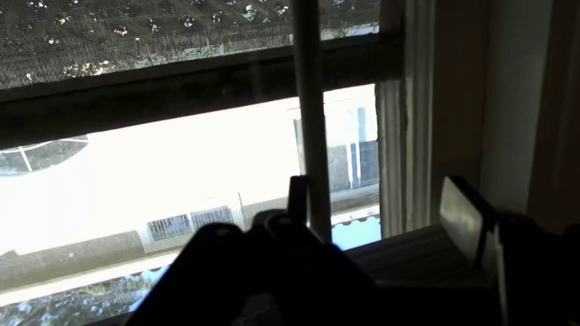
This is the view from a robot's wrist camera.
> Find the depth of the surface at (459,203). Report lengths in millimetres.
147 mm
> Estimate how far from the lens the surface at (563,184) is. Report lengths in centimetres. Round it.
23 cm
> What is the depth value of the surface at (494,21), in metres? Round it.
0.23 m
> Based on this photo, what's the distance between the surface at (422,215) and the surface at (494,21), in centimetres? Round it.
14 cm
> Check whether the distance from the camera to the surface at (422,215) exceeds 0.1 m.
yes
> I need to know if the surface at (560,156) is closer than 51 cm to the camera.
yes
